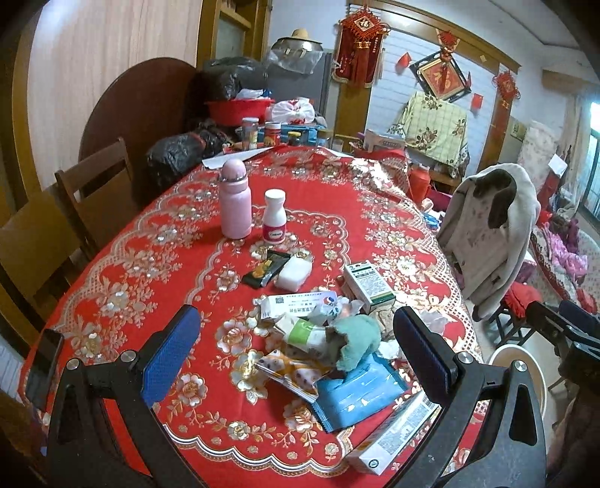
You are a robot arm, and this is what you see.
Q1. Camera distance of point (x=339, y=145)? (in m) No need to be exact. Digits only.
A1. 1.04

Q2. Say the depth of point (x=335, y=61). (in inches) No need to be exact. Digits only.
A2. 77

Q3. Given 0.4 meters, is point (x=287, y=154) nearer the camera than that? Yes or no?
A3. No.

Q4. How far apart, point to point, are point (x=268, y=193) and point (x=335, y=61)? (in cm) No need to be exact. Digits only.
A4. 253

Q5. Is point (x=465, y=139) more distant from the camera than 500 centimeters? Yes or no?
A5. No.

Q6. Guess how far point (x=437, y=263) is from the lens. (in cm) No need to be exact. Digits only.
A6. 48

